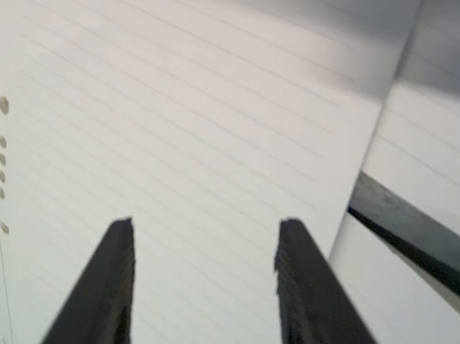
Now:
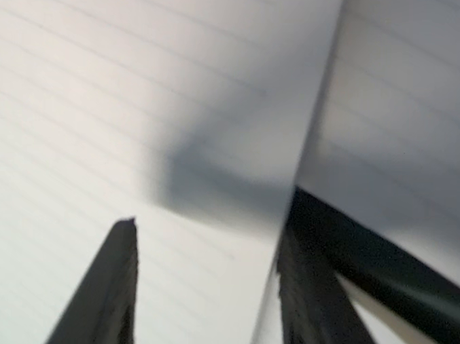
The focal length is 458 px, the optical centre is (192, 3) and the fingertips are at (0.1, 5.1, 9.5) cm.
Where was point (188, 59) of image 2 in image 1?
[298, 55]
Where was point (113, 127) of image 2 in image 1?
[229, 106]
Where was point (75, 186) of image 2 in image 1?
[187, 156]
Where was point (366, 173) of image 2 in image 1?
[422, 169]
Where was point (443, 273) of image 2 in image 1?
out of view
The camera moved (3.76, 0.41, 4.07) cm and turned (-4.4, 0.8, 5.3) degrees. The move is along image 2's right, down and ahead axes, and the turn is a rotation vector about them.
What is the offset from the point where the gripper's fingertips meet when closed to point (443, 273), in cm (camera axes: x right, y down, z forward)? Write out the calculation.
Same point in image 1: out of view, so can't triangulate
Estimated depth: about 8.2 cm
Right of the camera: about 4.5 cm
Down from the camera: about 4.6 cm
Offset = (right, down, depth) - fingertips = (4.5, 4.6, 8.2) - (0.1, 5.1, 9.5) = (4.4, -0.5, -1.3) cm
Would closing now pinch that exact spot? maybe
